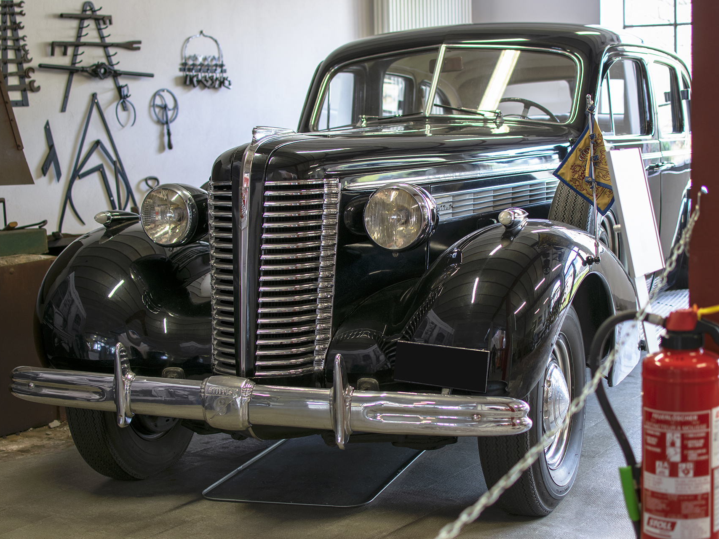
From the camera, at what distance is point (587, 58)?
3.38 metres

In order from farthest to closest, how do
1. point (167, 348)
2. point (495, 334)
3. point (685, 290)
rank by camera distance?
1. point (685, 290)
2. point (167, 348)
3. point (495, 334)

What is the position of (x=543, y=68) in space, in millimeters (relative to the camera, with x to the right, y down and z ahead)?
(858, -937, 3465)

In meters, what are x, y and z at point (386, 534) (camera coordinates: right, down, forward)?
(0.09, 0.84, 2.35)

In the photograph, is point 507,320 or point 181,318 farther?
point 181,318

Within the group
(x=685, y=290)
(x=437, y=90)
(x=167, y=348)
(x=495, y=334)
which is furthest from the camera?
(x=685, y=290)

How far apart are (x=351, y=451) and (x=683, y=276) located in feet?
9.22

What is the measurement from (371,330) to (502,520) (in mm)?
783

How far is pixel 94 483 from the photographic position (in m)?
2.94

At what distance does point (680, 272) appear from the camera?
15.5 feet

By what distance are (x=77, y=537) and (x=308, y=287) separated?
1.13 metres

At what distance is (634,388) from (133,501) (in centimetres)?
254

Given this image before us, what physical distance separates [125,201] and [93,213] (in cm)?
30

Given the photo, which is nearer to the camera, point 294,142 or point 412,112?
point 294,142

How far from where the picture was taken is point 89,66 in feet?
18.5

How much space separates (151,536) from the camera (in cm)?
242

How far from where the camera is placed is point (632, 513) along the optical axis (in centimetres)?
149

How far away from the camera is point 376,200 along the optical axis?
7.56ft

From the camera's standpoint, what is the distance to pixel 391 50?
3739 mm

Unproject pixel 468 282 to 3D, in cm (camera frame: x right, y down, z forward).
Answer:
(31, 4, 215)

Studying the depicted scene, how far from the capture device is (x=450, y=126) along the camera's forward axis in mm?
3198

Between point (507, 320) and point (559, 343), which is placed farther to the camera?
point (559, 343)

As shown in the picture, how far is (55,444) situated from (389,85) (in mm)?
2367
